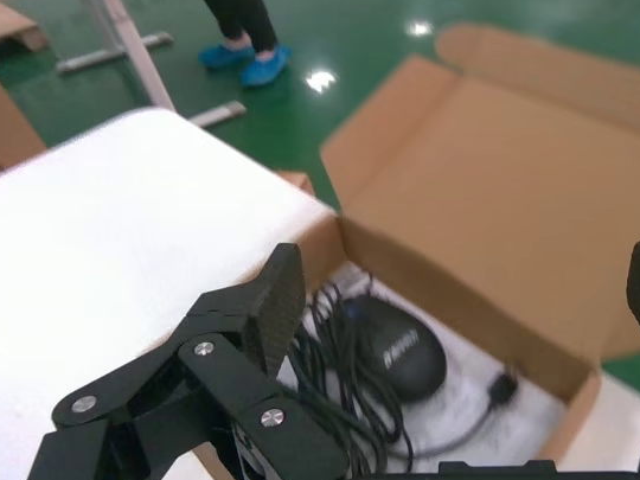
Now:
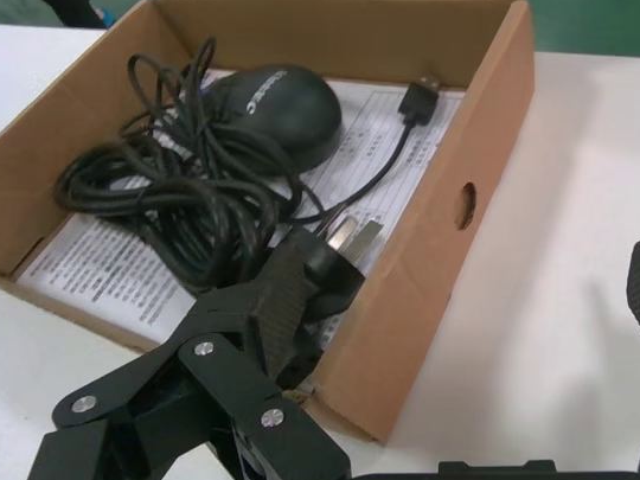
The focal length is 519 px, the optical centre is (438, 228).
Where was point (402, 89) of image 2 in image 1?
[494, 365]
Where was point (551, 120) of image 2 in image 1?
[594, 446]
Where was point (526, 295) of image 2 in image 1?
out of view
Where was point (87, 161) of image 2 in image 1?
hidden
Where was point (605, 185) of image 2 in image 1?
out of view
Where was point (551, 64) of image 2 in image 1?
[608, 392]
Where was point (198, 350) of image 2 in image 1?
on the gripper
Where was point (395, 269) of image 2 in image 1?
out of view
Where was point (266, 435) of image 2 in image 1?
on the gripper
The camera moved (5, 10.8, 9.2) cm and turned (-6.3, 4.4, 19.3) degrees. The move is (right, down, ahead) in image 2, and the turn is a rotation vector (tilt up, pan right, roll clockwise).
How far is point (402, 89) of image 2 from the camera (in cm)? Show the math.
Match in image 1: (494, 365)
Lens distortion: small
Without the rotation = (494, 365) rotated by (6.3, -4.4, -19.3) degrees = (485, 287)
Disparity in y = 287 - 89 = 198 px
Pixels from centre = 287 - 228 = 59 px
Depth = (focal length * move down - pixels from centre * move ahead) / disparity = (519 * 10.8 - 59 * 9.2) / 198 = (5605.2 - 542.8) / 198 = 5062.4 / 198 = 25.6 cm
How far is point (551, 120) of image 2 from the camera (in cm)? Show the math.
Match in image 1: (594, 446)
Lens distortion: small
Without the rotation = (594, 446) rotated by (6.3, -4.4, -19.3) degrees = (598, 325)
Disparity in y = 325 - 120 = 205 px
Pixels from centre = 325 - 228 = 97 px
Depth = (focal length * move down - pixels from centre * move ahead) / disparity = (519 * 10.8 - 97 * 9.2) / 205 = (5605.2 - 892.4) / 205 = 4712.8 / 205 = 23.0 cm
